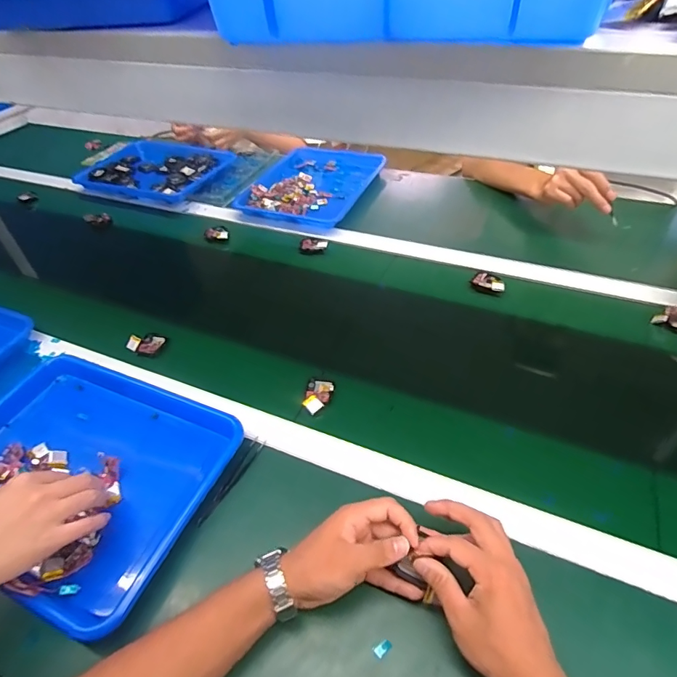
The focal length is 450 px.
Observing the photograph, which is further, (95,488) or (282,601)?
(95,488)

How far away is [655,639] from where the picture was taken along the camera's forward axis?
39.2 cm

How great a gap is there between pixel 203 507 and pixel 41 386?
309 mm

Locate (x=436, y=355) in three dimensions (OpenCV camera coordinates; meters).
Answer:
(0.182, 0.032, 0.831)

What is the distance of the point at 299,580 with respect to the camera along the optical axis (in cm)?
38.0

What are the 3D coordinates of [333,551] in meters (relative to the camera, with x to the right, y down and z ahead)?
(-0.004, 0.185, 0.388)

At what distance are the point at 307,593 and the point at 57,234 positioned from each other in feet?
3.88

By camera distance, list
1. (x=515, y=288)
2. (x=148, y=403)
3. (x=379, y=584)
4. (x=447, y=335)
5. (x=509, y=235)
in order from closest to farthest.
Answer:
(x=379, y=584), (x=148, y=403), (x=515, y=288), (x=447, y=335), (x=509, y=235)

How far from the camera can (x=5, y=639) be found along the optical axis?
0.40 meters

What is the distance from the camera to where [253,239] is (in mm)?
853

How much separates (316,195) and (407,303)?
32.6 cm

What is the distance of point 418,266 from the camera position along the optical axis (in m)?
0.76

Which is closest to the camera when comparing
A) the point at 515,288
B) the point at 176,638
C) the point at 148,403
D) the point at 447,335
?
the point at 176,638

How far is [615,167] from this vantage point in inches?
9.08

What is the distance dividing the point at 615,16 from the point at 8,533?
56.5 cm

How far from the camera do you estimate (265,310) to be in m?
1.33

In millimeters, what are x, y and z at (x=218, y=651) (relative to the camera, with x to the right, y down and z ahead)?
(-97, 253, 361)

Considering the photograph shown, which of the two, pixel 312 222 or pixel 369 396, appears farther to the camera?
pixel 312 222

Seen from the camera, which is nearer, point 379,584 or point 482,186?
point 379,584

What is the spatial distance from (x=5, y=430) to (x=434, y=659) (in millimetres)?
564

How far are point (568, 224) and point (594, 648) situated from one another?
2.938 ft

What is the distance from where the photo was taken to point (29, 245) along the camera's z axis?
4.192 feet

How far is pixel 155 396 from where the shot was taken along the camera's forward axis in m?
0.57
